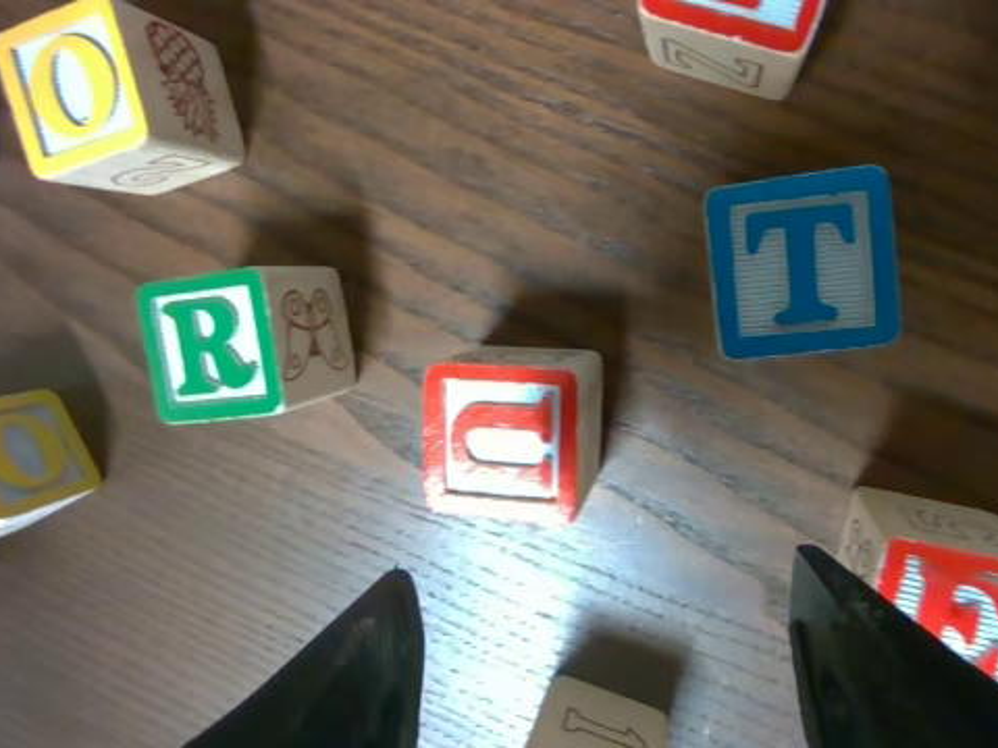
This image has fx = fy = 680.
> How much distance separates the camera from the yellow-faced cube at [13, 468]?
16.1 cm
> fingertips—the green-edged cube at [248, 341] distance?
8.8 cm
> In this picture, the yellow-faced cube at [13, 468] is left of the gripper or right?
Left
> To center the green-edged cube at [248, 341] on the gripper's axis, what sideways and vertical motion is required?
Left: 6.8 cm, then up: 2.1 cm
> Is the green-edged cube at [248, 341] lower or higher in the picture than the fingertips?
Higher
